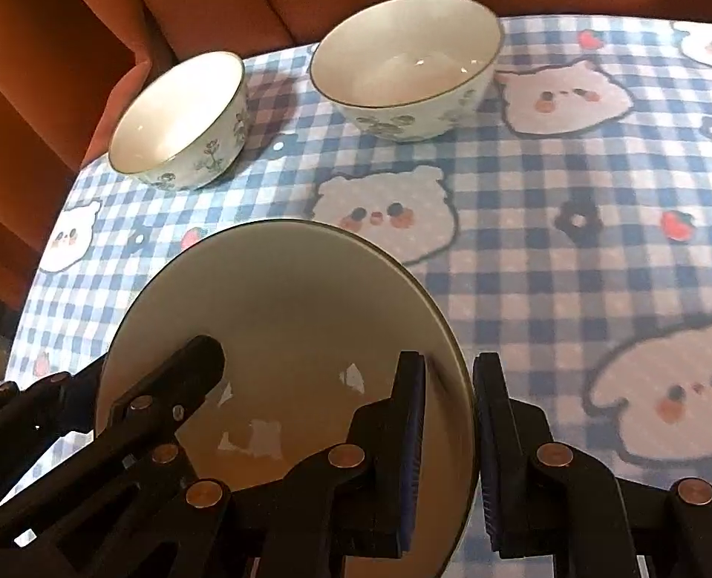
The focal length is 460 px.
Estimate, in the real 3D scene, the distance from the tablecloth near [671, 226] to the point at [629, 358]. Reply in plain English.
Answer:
It's about 9.1 centimetres.
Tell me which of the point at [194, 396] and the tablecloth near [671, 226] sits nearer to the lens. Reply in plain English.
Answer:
The point at [194, 396], it seems.
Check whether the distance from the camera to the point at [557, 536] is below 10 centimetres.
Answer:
yep
